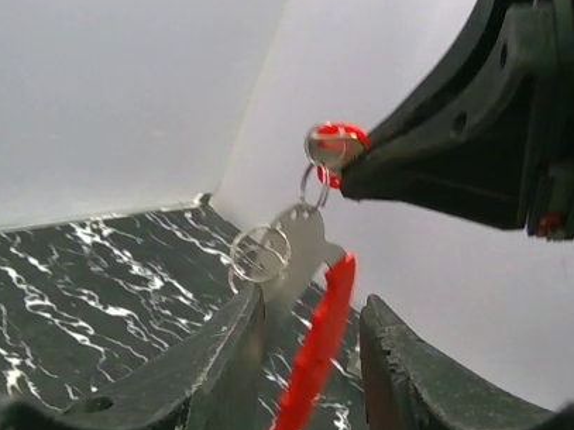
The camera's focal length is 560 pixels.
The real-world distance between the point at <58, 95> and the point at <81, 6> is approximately 10.4 centimeters.
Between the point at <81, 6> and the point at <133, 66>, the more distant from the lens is the point at <133, 66>.
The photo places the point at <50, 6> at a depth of 60.3 centimeters.
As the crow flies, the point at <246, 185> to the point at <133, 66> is 29.7 centimeters.
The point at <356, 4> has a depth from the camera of 80.5 centimeters.
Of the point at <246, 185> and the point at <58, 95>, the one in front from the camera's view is the point at <58, 95>.
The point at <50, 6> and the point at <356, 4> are 41.3 centimeters apart.
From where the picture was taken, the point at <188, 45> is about 77.8 centimeters away.
